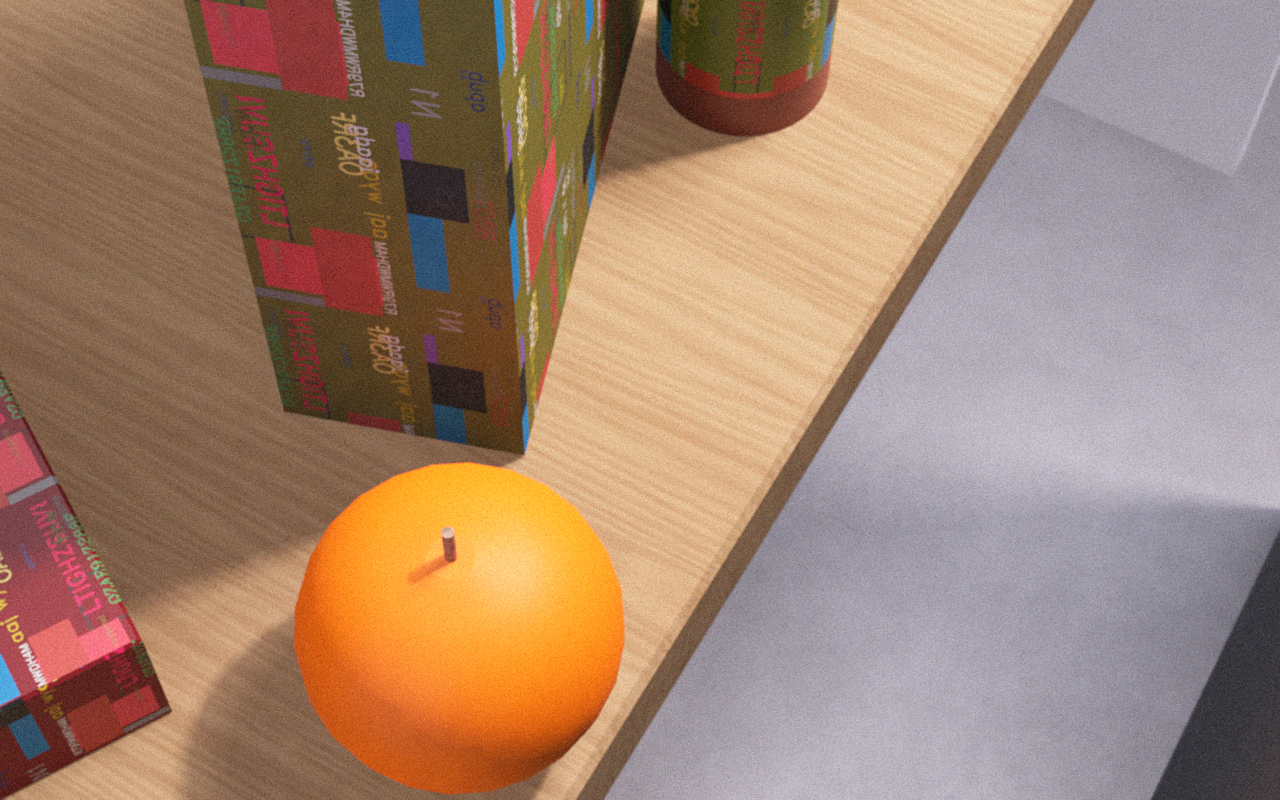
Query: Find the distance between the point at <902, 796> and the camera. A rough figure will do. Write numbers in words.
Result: one hundred eleven centimetres
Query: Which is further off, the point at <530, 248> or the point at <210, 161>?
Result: the point at <210, 161>
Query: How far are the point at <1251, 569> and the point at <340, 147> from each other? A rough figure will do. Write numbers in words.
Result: eighty-five centimetres
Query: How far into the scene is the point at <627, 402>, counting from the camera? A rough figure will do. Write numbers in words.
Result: fifty-two centimetres
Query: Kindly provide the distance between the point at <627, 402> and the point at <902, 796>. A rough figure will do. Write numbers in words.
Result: sixty-four centimetres
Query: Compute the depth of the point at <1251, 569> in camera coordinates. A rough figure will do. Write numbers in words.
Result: one hundred eighteen centimetres
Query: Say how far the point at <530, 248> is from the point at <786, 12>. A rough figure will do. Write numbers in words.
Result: ten centimetres
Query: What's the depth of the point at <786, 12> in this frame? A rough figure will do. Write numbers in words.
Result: fifty-two centimetres
